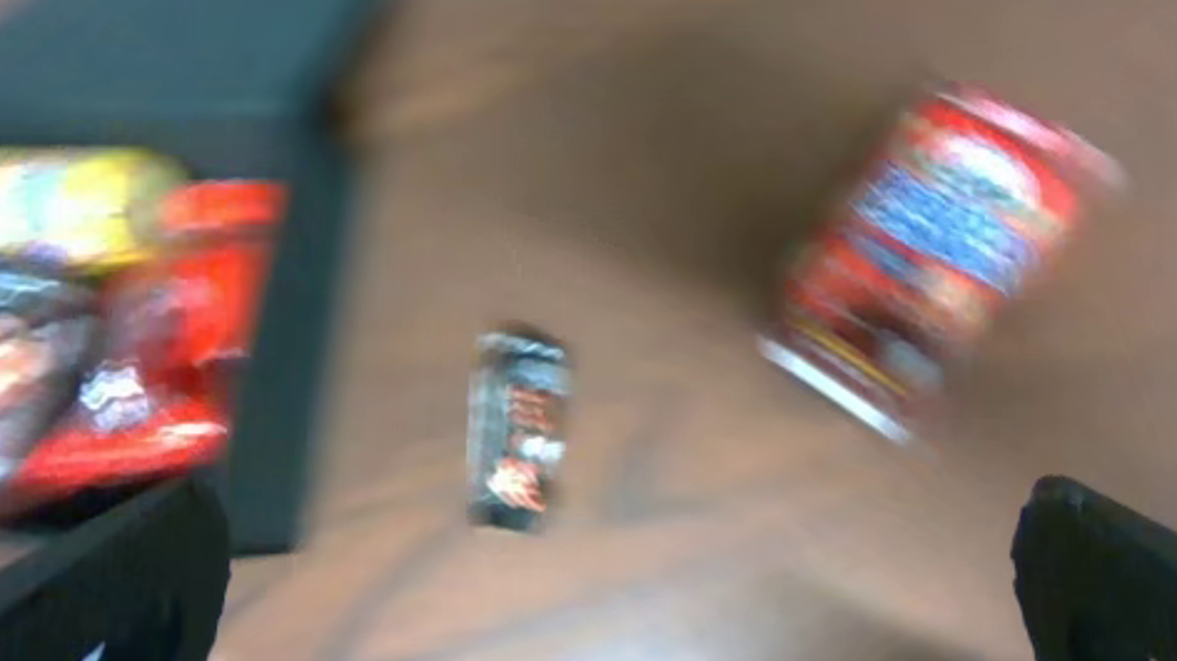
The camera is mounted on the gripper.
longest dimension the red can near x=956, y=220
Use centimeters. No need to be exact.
14 centimeters
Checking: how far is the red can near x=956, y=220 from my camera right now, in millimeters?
321 millimeters
